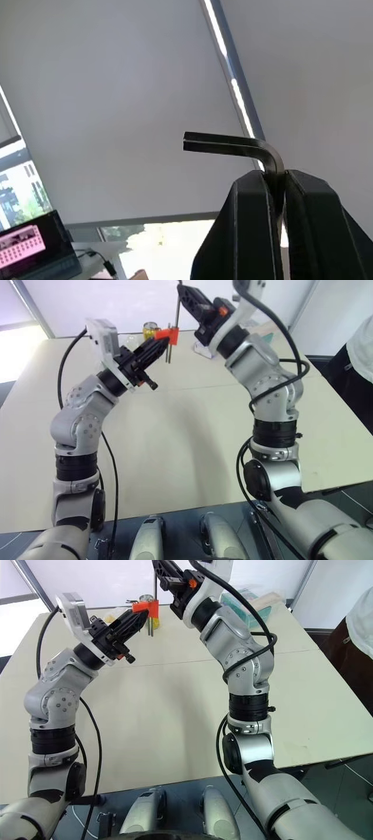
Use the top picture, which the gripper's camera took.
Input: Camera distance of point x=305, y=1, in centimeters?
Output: 65.0 cm
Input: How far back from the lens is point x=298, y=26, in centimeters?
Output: 67.5 cm
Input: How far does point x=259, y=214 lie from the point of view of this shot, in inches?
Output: 2.8 in
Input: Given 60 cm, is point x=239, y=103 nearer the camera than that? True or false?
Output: False
